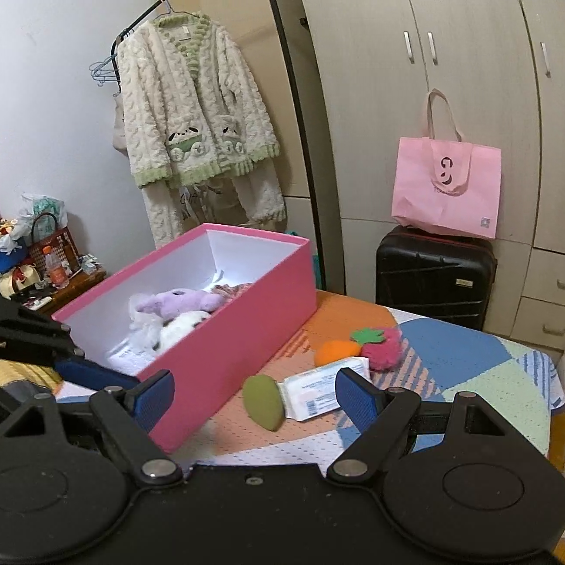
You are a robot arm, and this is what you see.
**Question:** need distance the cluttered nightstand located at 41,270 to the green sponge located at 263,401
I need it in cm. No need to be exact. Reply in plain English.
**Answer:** I get 123 centimeters.

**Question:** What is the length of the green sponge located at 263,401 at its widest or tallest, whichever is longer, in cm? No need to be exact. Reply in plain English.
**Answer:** Roughly 6 centimeters.

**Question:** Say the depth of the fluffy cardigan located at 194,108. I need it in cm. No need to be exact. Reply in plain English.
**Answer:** 94 centimeters, roughly.

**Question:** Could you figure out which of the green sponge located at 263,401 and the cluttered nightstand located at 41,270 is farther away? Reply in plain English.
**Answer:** Farther: the cluttered nightstand

